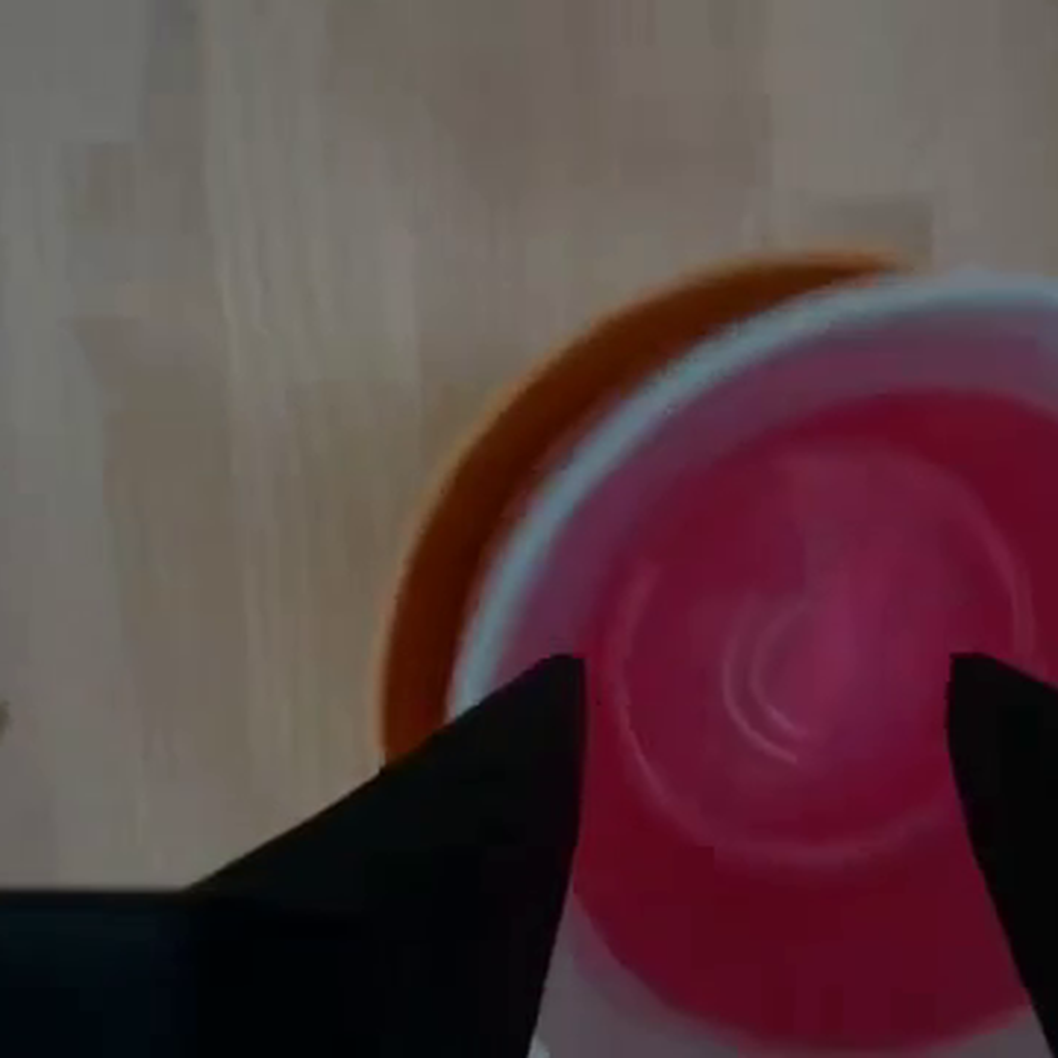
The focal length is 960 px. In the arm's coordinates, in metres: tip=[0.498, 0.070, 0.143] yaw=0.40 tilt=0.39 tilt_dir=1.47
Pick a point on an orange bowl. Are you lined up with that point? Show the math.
Orange bowl: pixel (592, 371)
Going straight down, the gripper lands at: (615, 610)
Offset right in the image ≈ -0.012 m
Offset up in the image ≈ 0.052 m
Image right, in the arm's axes = (cos(yaw), sin(yaw)) = (cos(0.40), sin(0.40)) = (0.921, 0.389)
Image up, in the arm's axes = (-sin(yaw), cos(yaw)) = (-0.389, 0.921)
Move = offset right * image right + offset up * image up = -0.012 * (0.921, 0.389) + 0.052 * (-0.389, 0.921) = (-0.031, 0.043) m
Goal = tip + move = (0.498, 0.070) + (-0.031, 0.043) = (0.467, 0.113) m
Distance to move = sqrt((-0.031)^2 + 0.043^2) = 0.053 m
Lined up (within 0.02 m)? 0.053 >= 0.02, so no
